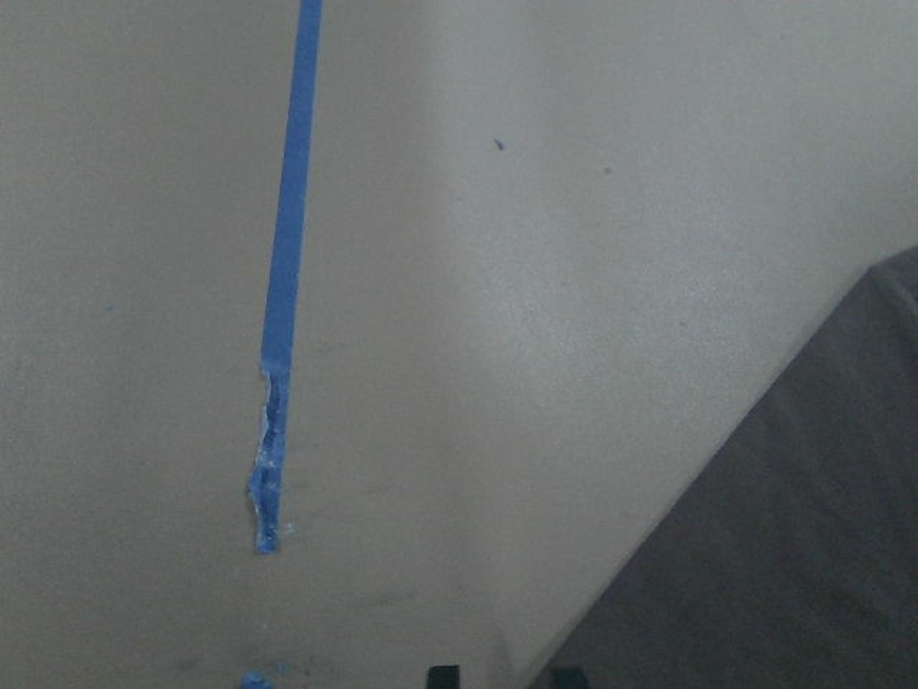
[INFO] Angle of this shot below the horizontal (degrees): 61
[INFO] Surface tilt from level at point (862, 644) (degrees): 1
